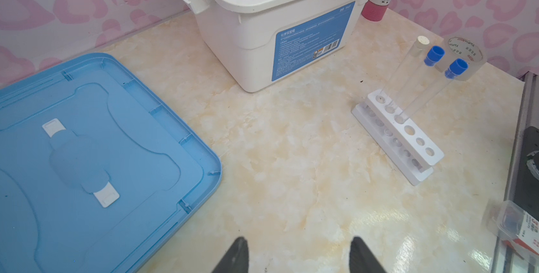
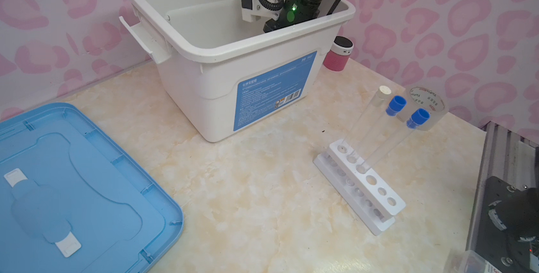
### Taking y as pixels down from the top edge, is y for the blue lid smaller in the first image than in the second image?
yes

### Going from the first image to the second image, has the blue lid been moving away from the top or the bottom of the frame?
the top

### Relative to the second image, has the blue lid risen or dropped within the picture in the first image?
risen

